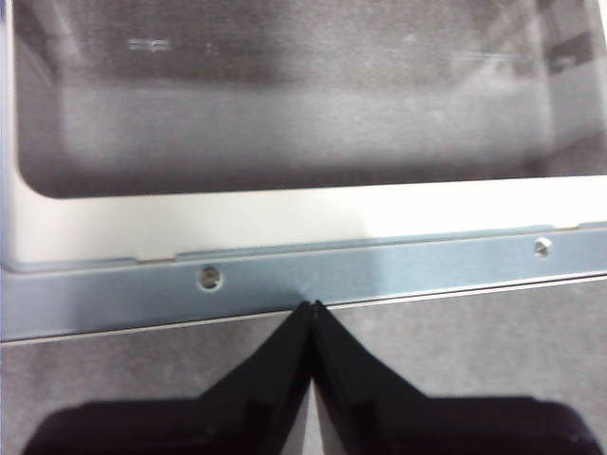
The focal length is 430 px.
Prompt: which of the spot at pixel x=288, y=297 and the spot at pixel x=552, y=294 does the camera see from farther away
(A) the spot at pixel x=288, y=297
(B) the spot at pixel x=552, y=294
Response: B

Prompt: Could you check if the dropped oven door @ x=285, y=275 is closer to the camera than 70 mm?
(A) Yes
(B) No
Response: B

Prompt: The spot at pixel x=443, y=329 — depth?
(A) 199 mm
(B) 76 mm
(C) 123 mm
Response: A

